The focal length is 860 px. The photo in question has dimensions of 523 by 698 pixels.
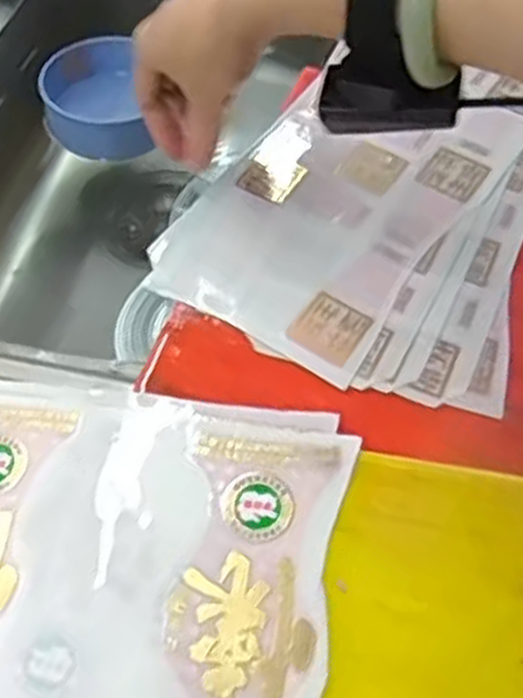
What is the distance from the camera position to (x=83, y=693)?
0.386 m

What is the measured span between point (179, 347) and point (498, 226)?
20.6 cm

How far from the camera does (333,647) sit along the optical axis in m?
0.395

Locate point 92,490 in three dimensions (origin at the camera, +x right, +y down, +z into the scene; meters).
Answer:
(-0.085, 0.071, 0.435)

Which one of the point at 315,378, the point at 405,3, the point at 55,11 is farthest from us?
the point at 55,11

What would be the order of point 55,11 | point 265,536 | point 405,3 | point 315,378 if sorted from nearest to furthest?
point 405,3 < point 265,536 < point 315,378 < point 55,11

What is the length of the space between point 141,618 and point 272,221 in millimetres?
248

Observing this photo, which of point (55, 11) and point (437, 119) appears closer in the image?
point (437, 119)

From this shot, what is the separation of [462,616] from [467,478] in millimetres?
63

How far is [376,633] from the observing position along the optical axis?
1.304ft

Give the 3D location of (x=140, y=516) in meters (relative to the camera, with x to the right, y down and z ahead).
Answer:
(-0.060, 0.082, 0.427)

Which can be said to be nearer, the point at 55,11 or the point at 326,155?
the point at 326,155

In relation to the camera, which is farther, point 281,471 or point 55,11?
point 55,11

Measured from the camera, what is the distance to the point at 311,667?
390mm

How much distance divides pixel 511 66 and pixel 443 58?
0.114 ft

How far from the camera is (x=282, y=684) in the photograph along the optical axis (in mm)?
387

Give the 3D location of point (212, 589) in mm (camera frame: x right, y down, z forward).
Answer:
(-23, 111, 408)

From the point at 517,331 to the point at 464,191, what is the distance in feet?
0.331

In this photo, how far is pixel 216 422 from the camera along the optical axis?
1.483 ft

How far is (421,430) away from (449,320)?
72mm

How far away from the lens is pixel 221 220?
20.76 inches

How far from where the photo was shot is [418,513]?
1.387 ft

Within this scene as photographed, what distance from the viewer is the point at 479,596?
1.324 ft
